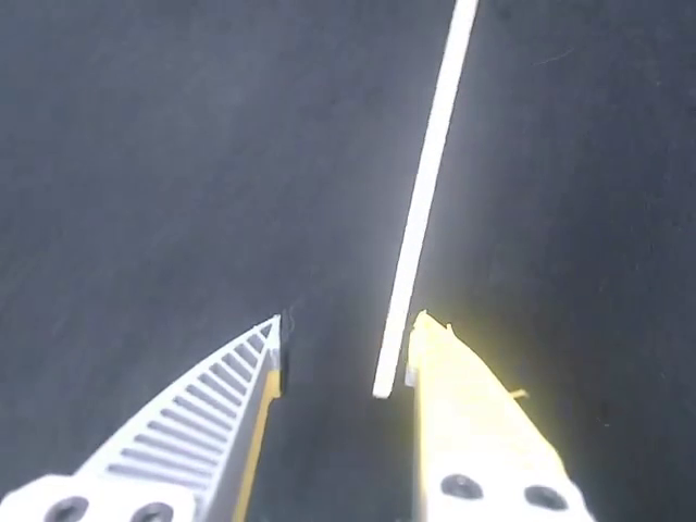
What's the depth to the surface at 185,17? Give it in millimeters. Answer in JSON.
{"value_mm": 174}
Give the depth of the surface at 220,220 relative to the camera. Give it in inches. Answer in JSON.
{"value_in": 6.5}
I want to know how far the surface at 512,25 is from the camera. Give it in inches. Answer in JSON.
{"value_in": 7.2}
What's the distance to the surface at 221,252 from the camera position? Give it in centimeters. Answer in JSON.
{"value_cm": 16.4}
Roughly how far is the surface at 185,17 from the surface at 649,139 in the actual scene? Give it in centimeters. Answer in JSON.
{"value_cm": 17.2}
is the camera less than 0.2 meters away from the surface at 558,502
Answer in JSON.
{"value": true}
